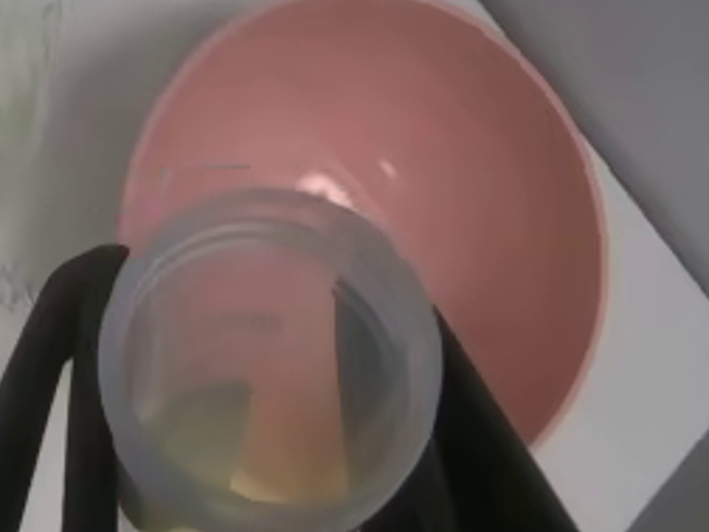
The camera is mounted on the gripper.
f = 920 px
The camera is separated from the spot at (479, 246) by 318 mm.
Measured point to point, the spot at (685, 209) and the spot at (91, 170) are 226 mm apart.
In the depth comparison of the spot at (167, 52) and the spot at (240, 40), the closer one is the spot at (240, 40).
From where the picture was taken, the spot at (648, 513) is about 391 mm away.
The spot at (685, 209) appears at a camera distance of 383 mm.
The range from the camera to the spot at (91, 170) is 295 mm.
Relative to the camera, the spot at (32, 175) sits at a depth of 286 mm.
